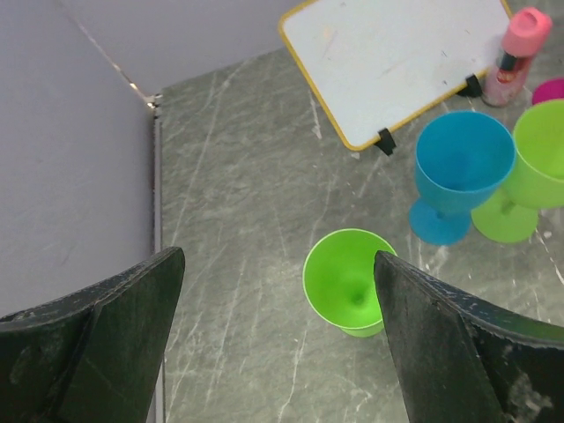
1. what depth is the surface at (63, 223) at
406 mm
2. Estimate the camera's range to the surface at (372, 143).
486 mm
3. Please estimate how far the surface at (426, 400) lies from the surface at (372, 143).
429 mm
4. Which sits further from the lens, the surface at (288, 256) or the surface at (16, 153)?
The surface at (288, 256)
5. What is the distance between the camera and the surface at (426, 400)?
95 mm
